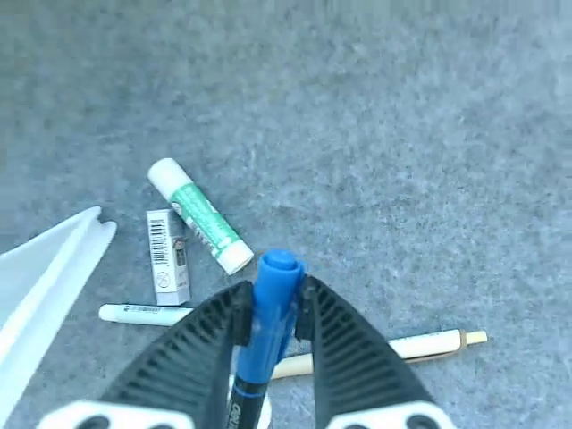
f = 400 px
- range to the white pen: 26.8 centimetres
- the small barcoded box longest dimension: 6.0 centimetres
